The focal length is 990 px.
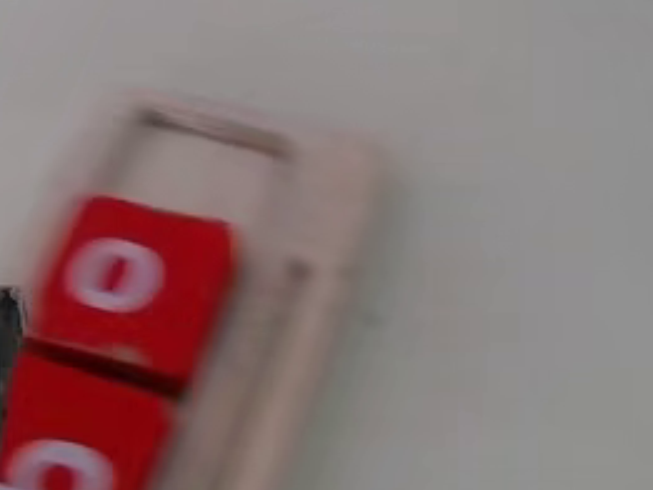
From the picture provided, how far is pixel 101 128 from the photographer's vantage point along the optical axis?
196 mm

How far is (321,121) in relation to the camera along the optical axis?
20.0 cm

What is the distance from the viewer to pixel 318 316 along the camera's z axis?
0.174 meters

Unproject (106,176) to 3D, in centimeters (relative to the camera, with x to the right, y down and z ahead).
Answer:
(-4.3, -1.3, 18.9)

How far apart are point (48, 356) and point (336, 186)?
6.3 centimetres

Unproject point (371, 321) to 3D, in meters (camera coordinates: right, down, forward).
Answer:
(0.008, 0.014, 0.176)

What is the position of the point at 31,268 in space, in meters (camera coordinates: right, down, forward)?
(-0.054, 0.004, 0.178)

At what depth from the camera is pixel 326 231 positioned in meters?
0.184

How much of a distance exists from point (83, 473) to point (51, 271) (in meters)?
0.038

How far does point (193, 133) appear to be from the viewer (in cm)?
19.6

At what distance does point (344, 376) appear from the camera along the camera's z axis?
6.68 inches

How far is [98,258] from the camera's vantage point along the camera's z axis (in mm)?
173

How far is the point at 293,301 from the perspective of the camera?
0.176 m

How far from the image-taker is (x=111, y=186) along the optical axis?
0.618 ft
